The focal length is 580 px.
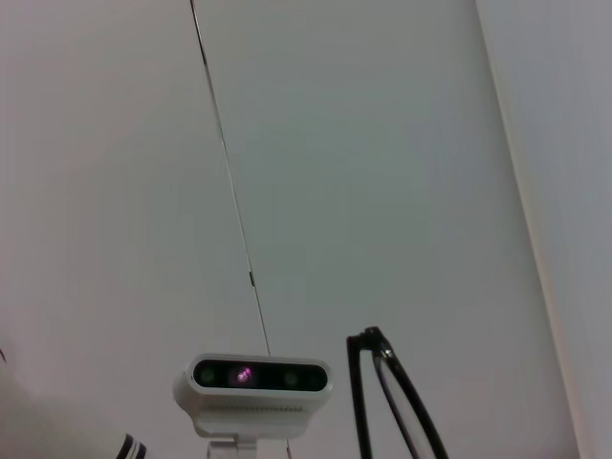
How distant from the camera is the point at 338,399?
79.7 centimetres

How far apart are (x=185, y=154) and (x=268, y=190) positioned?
0.120m

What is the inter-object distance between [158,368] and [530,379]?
51.4cm

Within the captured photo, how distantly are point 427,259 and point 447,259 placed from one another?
27 mm

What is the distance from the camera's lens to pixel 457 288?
32.09 inches

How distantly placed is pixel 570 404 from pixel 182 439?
20.91 inches

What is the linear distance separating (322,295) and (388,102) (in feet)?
0.927

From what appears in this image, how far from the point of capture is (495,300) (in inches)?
32.27

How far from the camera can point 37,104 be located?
760 mm

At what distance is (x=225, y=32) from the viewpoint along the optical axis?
0.785m

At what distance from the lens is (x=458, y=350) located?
2.669ft

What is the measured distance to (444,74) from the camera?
2.675 feet

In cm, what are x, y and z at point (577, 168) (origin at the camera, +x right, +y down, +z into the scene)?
(32.5, -7.6, 71.8)

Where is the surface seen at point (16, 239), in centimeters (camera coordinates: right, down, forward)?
(-38.1, 1.1, 75.3)

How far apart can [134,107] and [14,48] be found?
0.168 metres

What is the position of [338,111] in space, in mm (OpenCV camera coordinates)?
(35, -165, 801)

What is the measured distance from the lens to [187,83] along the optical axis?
78.0 centimetres

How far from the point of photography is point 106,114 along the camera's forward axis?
2.520 feet
